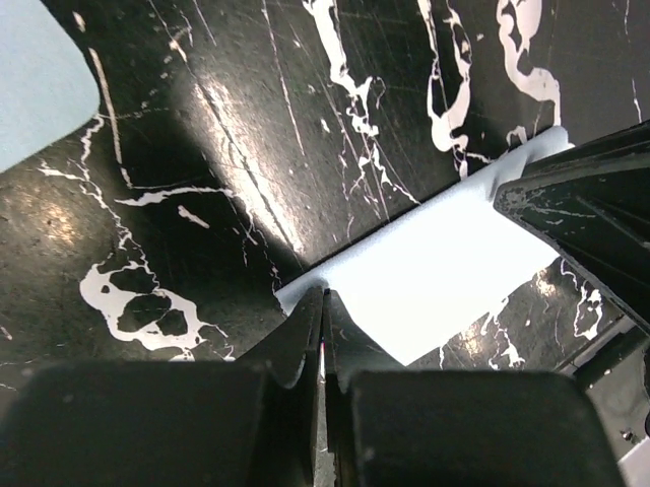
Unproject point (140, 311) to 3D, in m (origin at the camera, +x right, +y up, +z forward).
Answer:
(-0.060, -0.021, 0.128)

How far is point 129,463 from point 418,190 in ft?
0.46

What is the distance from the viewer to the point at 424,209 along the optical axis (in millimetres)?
157

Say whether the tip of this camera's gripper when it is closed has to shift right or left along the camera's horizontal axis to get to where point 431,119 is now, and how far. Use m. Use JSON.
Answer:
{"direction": "right", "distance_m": 0.041}

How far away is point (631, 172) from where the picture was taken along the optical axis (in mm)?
115

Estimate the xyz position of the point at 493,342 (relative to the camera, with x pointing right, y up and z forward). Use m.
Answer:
(0.089, -0.051, 0.210)

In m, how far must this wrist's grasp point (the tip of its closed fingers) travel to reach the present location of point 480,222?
0.08

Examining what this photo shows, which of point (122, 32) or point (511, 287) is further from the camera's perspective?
point (511, 287)

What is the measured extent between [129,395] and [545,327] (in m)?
0.24

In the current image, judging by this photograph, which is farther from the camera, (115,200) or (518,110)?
(518,110)

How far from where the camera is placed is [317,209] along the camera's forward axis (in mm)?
140

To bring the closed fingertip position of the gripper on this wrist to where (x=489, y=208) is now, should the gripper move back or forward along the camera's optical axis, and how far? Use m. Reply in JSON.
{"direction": "forward", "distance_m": 0.022}

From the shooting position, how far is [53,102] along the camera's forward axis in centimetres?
10.0

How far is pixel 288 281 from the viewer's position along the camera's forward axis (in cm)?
14.6

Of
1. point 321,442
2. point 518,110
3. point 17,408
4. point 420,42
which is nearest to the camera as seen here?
point 17,408

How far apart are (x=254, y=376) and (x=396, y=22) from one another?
0.13 meters

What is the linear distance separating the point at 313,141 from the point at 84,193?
0.228ft

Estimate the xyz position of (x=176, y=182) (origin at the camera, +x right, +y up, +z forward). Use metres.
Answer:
(-0.045, 0.020, 0.118)

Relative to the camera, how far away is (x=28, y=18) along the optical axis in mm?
93

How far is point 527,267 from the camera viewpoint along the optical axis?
7.78 inches

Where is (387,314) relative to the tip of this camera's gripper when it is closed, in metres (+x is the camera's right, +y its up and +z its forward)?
(0.028, -0.009, 0.020)

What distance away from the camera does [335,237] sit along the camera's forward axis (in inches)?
5.80

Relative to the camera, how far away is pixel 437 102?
5.69 inches

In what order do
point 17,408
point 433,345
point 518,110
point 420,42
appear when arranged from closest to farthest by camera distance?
point 17,408 < point 420,42 < point 518,110 < point 433,345

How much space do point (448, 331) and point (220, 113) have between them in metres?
0.14

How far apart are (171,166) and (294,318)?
5.7 cm

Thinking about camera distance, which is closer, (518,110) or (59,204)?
(59,204)
